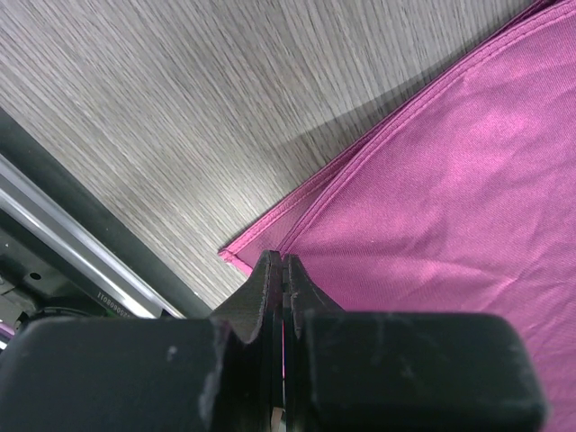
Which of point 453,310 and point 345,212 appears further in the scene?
point 453,310

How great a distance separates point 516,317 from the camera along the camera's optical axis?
0.263m

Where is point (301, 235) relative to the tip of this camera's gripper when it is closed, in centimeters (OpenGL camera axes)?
(1.0, 0.8, -5.6)

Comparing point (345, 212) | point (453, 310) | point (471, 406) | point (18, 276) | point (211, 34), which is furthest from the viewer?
point (453, 310)

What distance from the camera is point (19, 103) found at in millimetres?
162

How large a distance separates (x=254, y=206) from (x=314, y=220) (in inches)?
1.37

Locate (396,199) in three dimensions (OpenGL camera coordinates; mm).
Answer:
(60, 10, -197)

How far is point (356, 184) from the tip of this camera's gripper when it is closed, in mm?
67

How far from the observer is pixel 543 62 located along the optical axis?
0.159 metres

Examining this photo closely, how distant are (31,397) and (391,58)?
166mm

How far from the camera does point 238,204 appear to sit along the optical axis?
199mm

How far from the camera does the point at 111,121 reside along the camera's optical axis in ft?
0.552

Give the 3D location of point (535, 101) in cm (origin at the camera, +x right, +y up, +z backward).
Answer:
(11.9, 5.7, -16.9)

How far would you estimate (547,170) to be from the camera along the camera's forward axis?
19.2 centimetres

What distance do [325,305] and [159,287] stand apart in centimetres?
20.3

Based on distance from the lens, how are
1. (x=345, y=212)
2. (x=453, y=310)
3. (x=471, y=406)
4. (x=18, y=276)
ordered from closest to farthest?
(x=471, y=406) → (x=345, y=212) → (x=18, y=276) → (x=453, y=310)

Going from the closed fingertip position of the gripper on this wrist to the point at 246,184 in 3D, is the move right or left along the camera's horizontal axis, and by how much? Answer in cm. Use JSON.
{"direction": "left", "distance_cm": 2.0}

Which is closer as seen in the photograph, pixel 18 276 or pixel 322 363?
pixel 322 363

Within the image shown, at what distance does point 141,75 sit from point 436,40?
0.130m

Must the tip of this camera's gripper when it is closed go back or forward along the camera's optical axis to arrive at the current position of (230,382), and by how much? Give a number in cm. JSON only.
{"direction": "back", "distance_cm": 10.9}

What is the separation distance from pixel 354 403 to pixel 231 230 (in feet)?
0.606

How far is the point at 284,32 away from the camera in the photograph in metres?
0.148

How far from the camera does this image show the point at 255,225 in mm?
206

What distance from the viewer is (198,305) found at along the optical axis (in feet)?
0.854

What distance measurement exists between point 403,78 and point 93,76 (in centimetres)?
14.0

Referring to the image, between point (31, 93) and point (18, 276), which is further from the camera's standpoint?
point (18, 276)

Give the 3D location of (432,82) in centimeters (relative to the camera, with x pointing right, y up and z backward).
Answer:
(6.6, 6.2, -16.1)
